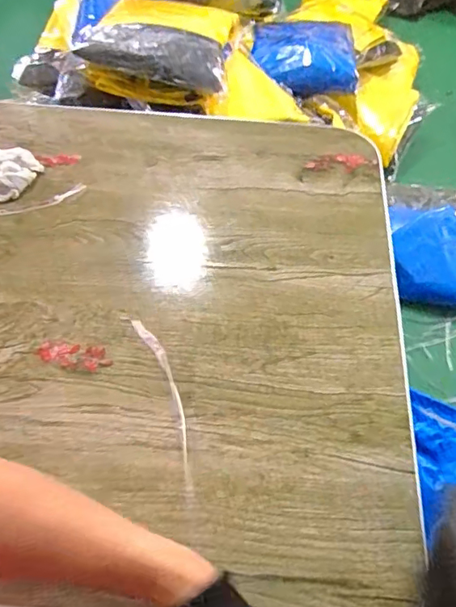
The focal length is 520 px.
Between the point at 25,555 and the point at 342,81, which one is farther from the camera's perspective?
the point at 342,81

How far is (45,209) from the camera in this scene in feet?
2.08

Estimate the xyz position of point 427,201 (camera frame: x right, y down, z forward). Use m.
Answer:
(0.456, -0.234, 1.176)

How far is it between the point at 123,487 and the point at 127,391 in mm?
90

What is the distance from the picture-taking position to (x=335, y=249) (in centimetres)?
60.6

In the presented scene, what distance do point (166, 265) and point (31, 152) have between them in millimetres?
254

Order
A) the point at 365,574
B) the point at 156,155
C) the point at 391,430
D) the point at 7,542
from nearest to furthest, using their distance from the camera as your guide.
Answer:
the point at 7,542
the point at 365,574
the point at 391,430
the point at 156,155

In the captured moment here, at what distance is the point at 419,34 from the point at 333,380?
61.99 inches

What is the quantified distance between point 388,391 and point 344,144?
357 millimetres

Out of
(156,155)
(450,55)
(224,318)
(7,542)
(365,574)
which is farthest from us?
(450,55)

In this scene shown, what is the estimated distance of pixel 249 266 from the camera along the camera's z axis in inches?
23.30

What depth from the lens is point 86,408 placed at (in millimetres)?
499

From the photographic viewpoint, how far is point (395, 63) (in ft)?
4.66

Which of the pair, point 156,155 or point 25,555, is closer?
point 25,555

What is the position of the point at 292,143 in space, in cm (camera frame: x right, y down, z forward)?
(8.8, -22.0, 70.1)

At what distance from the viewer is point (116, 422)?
49.2cm

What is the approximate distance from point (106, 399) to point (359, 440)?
9.60 inches

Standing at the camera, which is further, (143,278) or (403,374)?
(143,278)

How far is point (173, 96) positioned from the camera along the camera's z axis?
0.88 meters

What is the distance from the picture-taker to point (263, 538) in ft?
1.45

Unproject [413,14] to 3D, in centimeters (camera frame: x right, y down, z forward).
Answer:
(61.6, -95.9, 168.6)

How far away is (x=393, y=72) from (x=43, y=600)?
1.45 m

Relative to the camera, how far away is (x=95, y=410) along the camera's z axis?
498 mm
